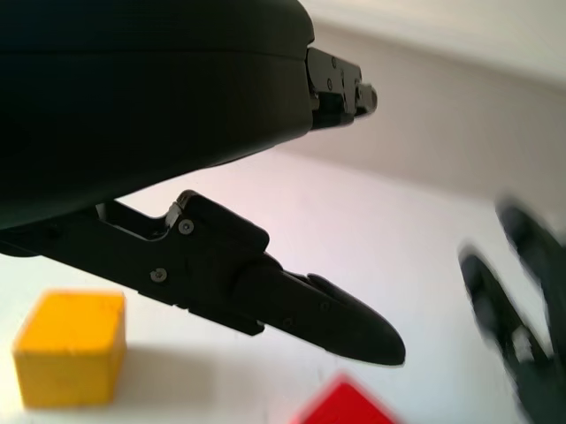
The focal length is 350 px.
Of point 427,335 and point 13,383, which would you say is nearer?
point 13,383

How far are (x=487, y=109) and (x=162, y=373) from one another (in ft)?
2.01

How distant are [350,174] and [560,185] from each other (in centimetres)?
40.3

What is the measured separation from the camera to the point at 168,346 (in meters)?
0.25

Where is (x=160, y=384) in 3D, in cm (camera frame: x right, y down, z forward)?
(-8.1, 11.8, 23.0)

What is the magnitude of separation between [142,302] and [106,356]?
9.0 centimetres

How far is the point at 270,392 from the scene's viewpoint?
0.795 feet

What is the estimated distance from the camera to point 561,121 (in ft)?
1.92

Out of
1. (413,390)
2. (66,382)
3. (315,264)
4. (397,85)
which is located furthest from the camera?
(397,85)

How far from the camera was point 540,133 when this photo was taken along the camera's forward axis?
1.958 feet

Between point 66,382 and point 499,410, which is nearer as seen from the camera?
point 66,382

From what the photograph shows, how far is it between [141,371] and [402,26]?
0.54 metres

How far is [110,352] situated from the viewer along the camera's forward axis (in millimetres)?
194

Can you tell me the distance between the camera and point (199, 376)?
241mm

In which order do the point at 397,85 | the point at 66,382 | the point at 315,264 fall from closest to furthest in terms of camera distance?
1. the point at 66,382
2. the point at 315,264
3. the point at 397,85

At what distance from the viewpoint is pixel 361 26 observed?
0.50 meters

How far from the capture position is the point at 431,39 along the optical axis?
0.51 metres

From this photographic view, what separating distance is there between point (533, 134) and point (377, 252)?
0.40m

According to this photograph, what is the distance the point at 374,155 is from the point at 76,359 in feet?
1.75

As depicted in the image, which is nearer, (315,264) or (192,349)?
(192,349)

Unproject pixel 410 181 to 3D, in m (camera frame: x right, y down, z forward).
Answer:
(0.237, -0.050, 0.640)

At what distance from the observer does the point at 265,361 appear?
26.3 cm

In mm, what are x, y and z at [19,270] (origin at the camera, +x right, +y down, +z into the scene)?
(-211, 50, 277)
